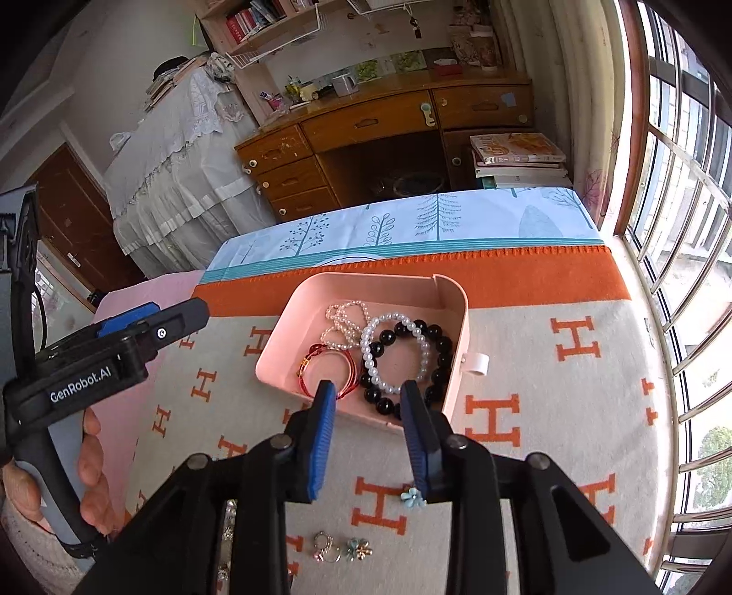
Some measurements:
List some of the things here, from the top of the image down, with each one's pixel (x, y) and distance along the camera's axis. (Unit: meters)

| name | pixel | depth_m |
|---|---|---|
| white mug | [344, 84] | 0.788 |
| wooden desk | [326, 154] | 1.011 |
| stack of books | [521, 159] | 0.548 |
| pink plastic tray | [439, 300] | 0.255 |
| white pearl bracelet | [352, 332] | 0.282 |
| white pearl bracelet | [367, 335] | 0.256 |
| red string bracelet | [316, 349] | 0.278 |
| black bead bracelet | [435, 393] | 0.214 |
| blue flower ring | [411, 498] | 0.172 |

